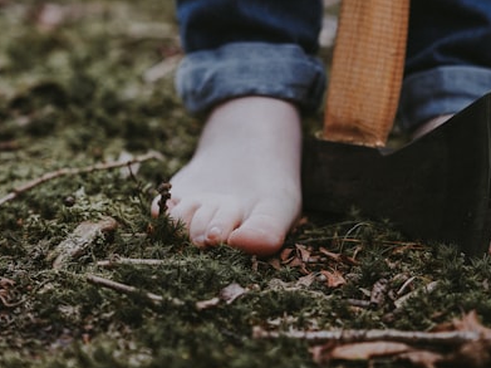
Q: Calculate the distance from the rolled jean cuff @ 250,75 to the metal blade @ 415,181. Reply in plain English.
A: Somewhere around 14.8 cm.
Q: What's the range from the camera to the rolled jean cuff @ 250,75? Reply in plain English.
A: I'd say 91.5 cm.
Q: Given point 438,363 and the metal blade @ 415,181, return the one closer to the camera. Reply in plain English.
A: Point 438,363 is nearer.
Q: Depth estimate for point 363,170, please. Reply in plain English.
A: Roughly 87.4 cm.
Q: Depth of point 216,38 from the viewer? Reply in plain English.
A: Roughly 93.2 cm from the viewpoint.
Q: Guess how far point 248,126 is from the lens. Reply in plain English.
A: Its depth is about 90.0 cm.
